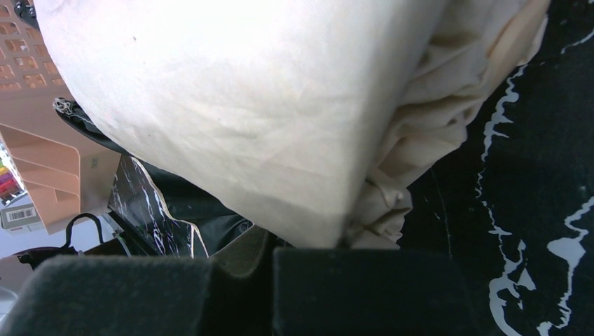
Which has the lower depth value, the spot at pixel x=522, y=148 or the spot at pixel x=150, y=197? Reply in plain English. The closer one is the spot at pixel x=522, y=148.
In this picture, how far from the camera is the spot at pixel x=182, y=247? Reply in plain English. I'd estimate 30.2 cm.
I want to know how far the spot at pixel x=213, y=146 is from the camera. Reply in plain English. Around 7.9 cm.
Please tell me whether the spot at pixel x=382, y=297 or the spot at pixel x=143, y=101 is farther from the camera. Reply in plain English. That would be the spot at pixel x=143, y=101.
Checking: how far is the spot at pixel x=482, y=271 from my camera right now? Reply in plain English. 9.6 cm from the camera.
Give the 3D distance separating the spot at pixel x=382, y=297 and the spot at pixel x=213, y=146. Reply in plain English. Roughly 6.1 cm.
